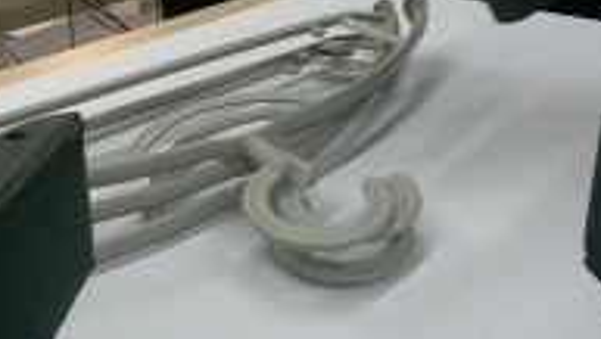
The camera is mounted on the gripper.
Would you say the spot at pixel column 291, row 306 or the spot at pixel column 331, row 97 is farther from the camera? Answer: the spot at pixel column 331, row 97
Would you say the spot at pixel column 10, row 172 or the spot at pixel column 344, row 88 is farther from the camera? Answer: the spot at pixel column 344, row 88
Would you say the spot at pixel column 4, row 337 or the spot at pixel column 372, row 206 is farther from the camera? Answer: the spot at pixel column 372, row 206
Quick one: depth of the spot at pixel column 263, row 175? No need to be exact. Answer: around 319 mm
What is the direct line distance between the spot at pixel column 263, row 175 and the spot at pixel column 10, row 172? No need to be exact. Answer: around 239 mm
